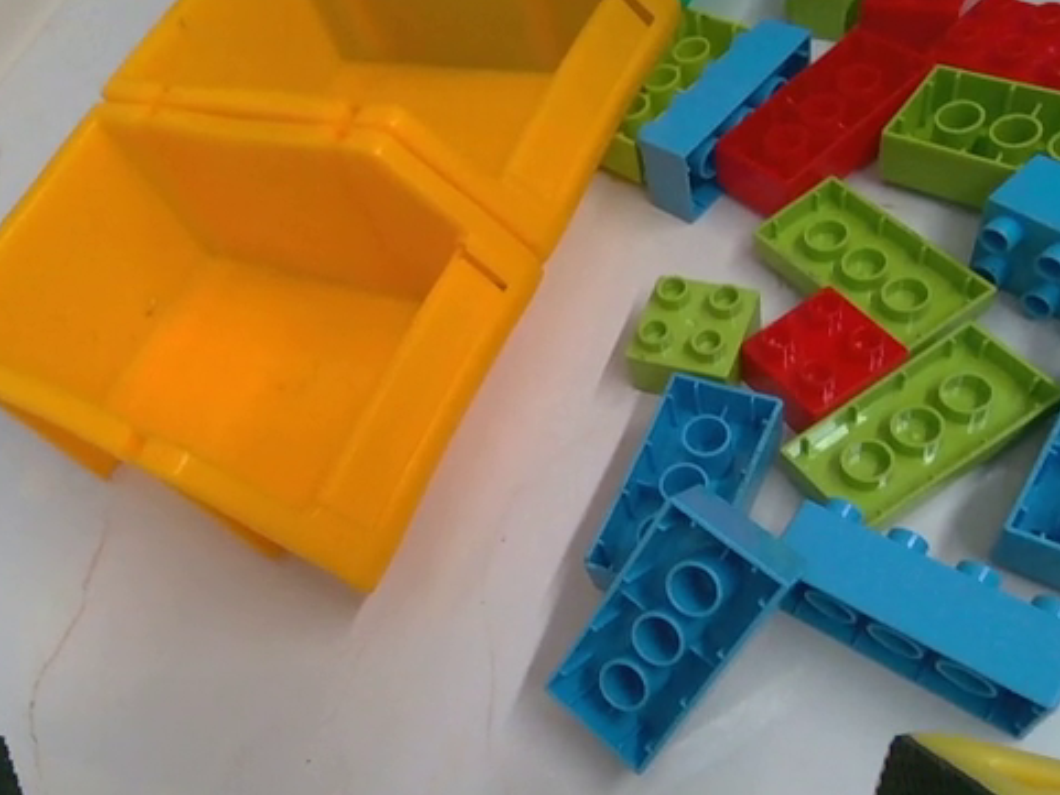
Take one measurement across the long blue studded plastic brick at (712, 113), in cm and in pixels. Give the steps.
True size ≈ 7.2 cm
Opposite edges: (652, 202), (776, 20)
Size in pixels = sqrt((776 - 652)^2 + (202 - 20)^2) = 220 px
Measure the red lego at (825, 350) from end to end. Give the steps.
True size ≈ 3.4 cm
Opposite edges: (768, 391), (871, 319)
Size in pixels = sqrt((871 - 768)^2 + (391 - 319)^2) = 126 px
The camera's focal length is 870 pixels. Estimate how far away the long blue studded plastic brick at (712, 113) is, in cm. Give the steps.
Distance from the camera = focal length * true size / size in pixels = 870 * 7.2 / 220 = 28.5 cm
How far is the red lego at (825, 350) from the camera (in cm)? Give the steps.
Distance from the camera = focal length * true size / size in pixels = 870 * 3.4 / 126 = 23.5 cm
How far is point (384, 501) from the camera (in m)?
0.251
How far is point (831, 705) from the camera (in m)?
0.216
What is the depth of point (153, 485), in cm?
33.2
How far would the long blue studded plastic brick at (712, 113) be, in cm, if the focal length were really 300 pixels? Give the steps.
Distance from the camera = focal length * true size / size in pixels = 300 * 7.2 / 220 = 9.8 cm
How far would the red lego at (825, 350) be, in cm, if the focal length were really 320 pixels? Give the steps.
Distance from the camera = focal length * true size / size in pixels = 320 * 3.4 / 126 = 8.6 cm
